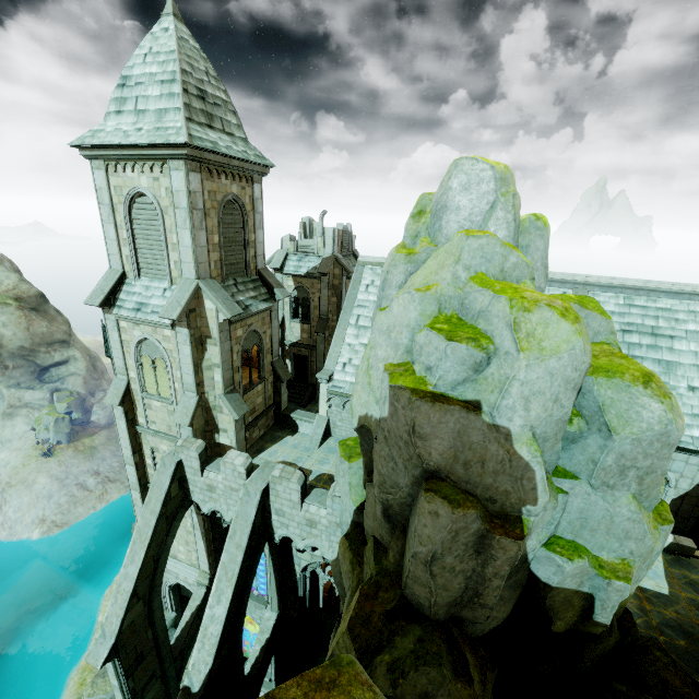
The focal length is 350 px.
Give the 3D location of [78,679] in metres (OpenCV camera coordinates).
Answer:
(-24.45, 29.76, 31.48)

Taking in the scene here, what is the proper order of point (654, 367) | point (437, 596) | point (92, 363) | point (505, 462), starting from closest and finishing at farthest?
point (505, 462) → point (437, 596) → point (654, 367) → point (92, 363)

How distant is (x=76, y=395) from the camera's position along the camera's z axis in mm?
57125

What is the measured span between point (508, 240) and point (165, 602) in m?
27.3

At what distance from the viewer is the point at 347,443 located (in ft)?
41.9

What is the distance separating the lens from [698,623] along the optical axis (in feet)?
37.3

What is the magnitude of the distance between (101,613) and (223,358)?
132 ft

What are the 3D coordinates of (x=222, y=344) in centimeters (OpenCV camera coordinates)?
(-554, -21, 1522)

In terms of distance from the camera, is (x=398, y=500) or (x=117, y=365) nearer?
(x=398, y=500)

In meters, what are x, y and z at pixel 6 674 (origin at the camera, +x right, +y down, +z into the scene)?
(-33.11, 31.32, 33.69)

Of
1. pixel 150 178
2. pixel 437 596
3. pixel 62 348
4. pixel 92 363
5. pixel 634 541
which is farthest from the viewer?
pixel 92 363

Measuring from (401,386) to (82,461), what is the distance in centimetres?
6270

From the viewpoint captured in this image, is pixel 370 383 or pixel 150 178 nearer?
pixel 370 383

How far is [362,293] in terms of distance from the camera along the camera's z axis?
68.8 feet

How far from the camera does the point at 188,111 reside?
13203 millimetres

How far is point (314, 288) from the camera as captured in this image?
28094 millimetres

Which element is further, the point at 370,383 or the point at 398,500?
the point at 370,383

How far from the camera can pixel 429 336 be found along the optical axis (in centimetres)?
743

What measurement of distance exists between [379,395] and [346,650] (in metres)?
5.65

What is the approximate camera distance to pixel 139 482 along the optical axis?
1842 centimetres

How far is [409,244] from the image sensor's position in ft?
37.4

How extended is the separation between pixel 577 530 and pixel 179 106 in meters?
18.2

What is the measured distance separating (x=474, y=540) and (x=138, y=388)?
1606 centimetres
